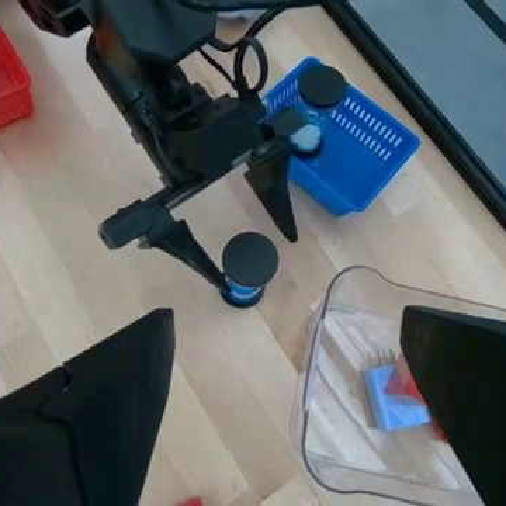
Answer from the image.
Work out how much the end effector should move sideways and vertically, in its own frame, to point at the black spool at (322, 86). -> 5.5 centimetres right, then 5.0 centimetres up.
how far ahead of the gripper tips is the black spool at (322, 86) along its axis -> 35.8 centimetres.
